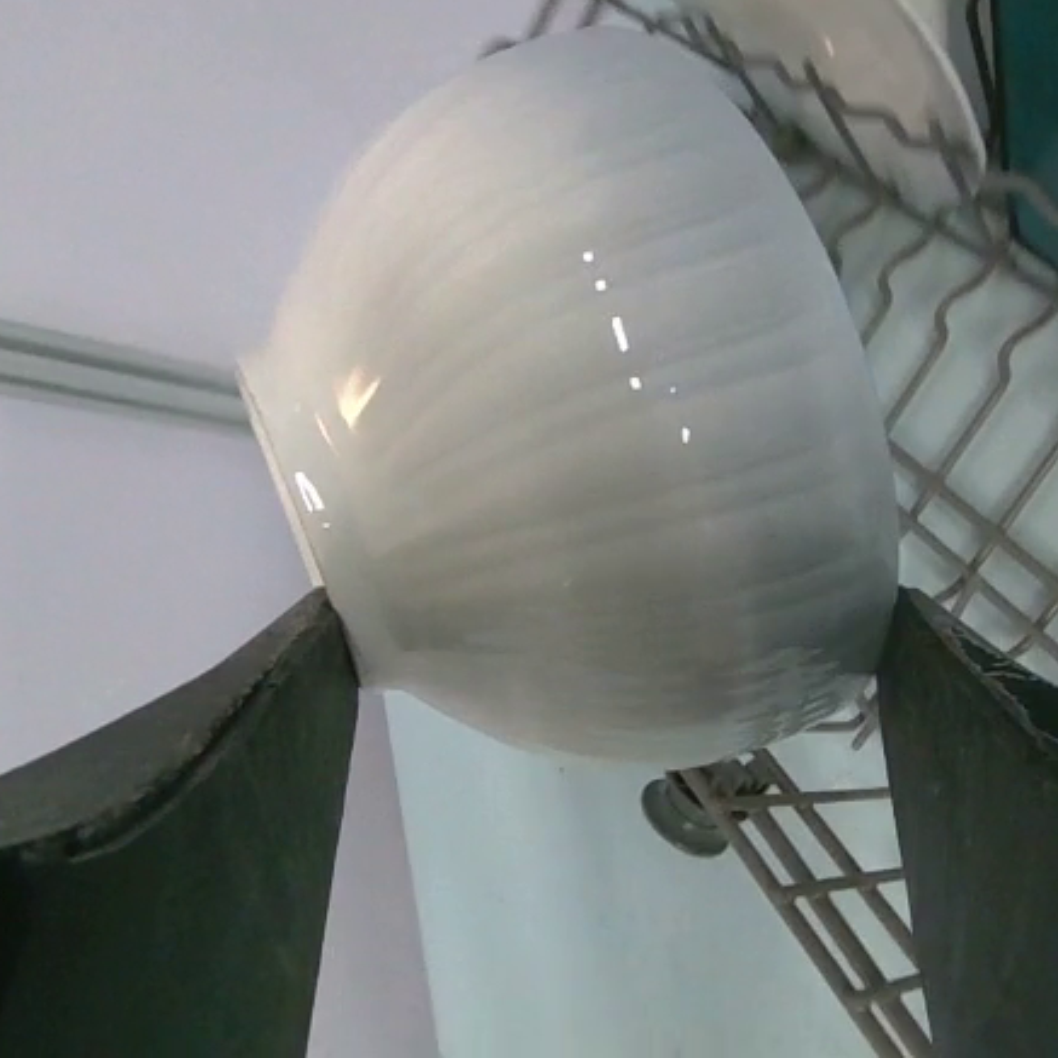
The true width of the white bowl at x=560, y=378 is 6.9cm.
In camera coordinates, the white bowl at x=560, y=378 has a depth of 11.4cm.
